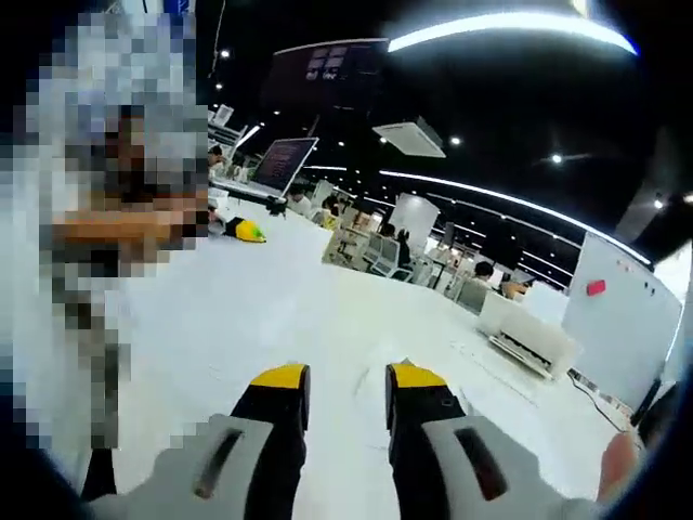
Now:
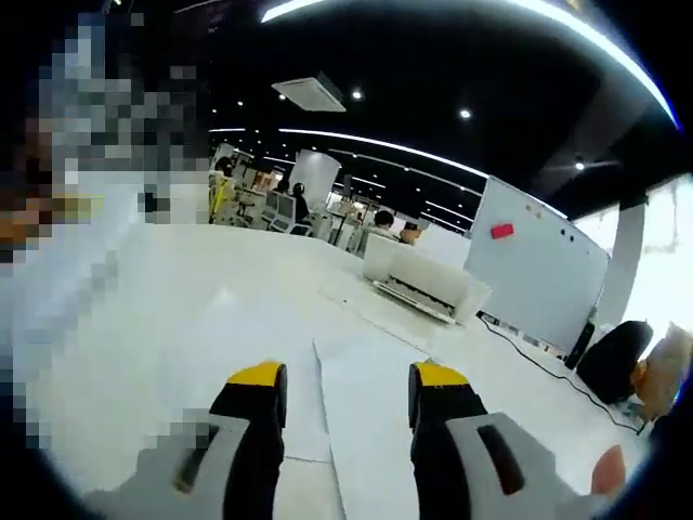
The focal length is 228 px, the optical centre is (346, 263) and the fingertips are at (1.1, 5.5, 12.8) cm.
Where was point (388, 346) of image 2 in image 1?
[506, 395]
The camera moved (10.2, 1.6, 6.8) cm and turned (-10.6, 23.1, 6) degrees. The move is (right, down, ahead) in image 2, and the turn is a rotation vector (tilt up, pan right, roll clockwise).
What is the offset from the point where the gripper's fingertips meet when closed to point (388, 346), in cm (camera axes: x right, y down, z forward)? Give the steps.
Match in image 1: (506, 395)
Lens distortion: too large to triangulate
Depth ≈ 35.9 cm
Right of the camera ≈ 6.9 cm
Down from the camera ≈ 13.8 cm
Offset = (right, down, depth) - fingertips = (6.9, 13.8, 35.9) - (1.1, 5.5, 12.8) = (5.8, 8.3, 23.1) cm
Between the fingers? no
